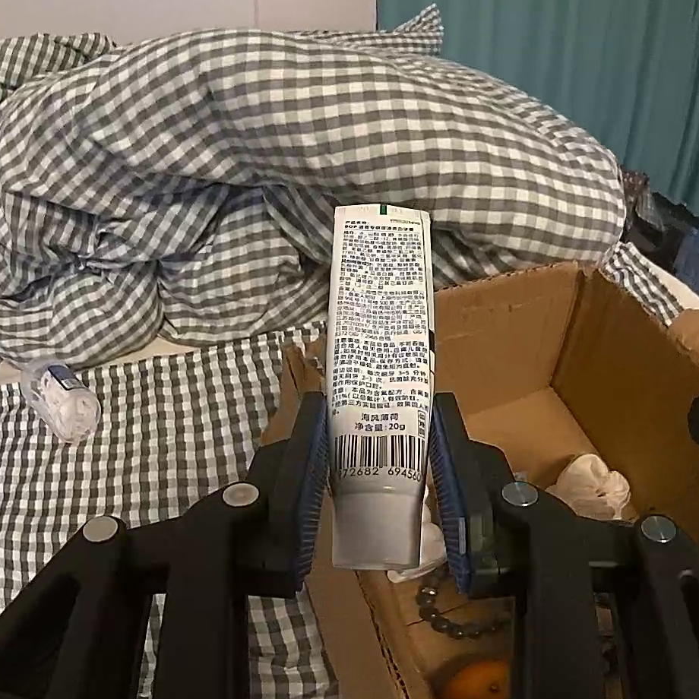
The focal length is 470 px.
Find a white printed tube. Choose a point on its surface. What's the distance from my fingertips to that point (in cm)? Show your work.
Where the fingertips would meet: at (376, 411), depth ≈ 13.1 cm
White printed tube: at (379, 321), depth ≈ 13.3 cm
Forward = object depth - fingertip depth = 13.3 - 13.1 = 0.2 cm
Right of the fingertips ≈ 0.1 cm
Down from the fingertips ≈ -2.6 cm
Distance = √(forward² + right² + down²) = √(0.2² + 0.1² + (-2.6)²) = 2.6 cm
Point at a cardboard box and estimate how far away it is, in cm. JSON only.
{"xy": [552, 363], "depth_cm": 41.6}
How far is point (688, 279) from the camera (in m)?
1.50
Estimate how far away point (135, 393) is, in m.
0.44
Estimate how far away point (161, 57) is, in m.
0.33
